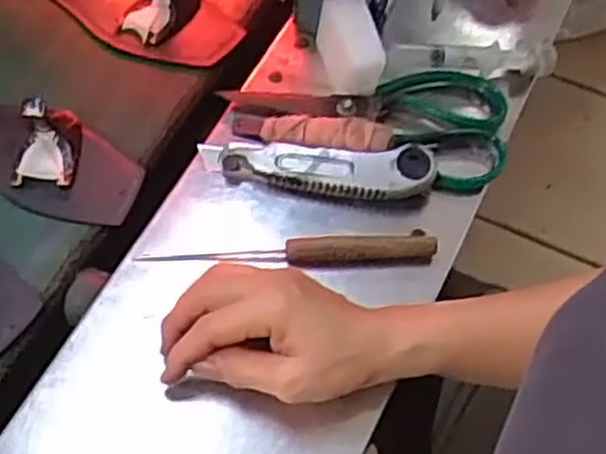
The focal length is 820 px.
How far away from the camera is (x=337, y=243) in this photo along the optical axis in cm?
54.9

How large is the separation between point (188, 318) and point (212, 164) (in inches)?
5.63

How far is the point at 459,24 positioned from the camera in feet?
2.222

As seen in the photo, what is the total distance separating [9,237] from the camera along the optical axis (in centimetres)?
57.3

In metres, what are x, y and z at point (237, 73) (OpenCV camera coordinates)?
(-0.052, -0.122, 0.647)

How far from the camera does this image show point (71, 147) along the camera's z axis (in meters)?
0.599

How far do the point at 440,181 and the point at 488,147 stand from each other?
5.3 cm

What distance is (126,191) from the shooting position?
23.10 inches

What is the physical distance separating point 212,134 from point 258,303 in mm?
177

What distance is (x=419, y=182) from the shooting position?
1.864ft

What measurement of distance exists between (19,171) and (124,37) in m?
0.150

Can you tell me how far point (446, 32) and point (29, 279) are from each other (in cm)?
38.0

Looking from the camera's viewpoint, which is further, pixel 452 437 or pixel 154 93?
pixel 154 93

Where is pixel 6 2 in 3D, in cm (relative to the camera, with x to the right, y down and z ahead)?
(-24.7, -18.7, 67.8)

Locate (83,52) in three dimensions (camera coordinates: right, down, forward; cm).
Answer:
(-17.8, -14.2, 66.2)

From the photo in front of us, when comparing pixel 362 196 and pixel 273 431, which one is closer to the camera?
pixel 273 431

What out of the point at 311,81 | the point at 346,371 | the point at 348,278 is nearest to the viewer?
the point at 346,371

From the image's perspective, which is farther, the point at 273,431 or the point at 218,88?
the point at 218,88

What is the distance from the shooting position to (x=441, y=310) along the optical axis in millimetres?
493

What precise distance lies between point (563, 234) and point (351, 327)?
1237 mm

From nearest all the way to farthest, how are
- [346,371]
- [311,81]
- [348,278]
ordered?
[346,371] < [348,278] < [311,81]

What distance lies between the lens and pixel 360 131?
1.916ft

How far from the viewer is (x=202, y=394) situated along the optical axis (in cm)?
50.4
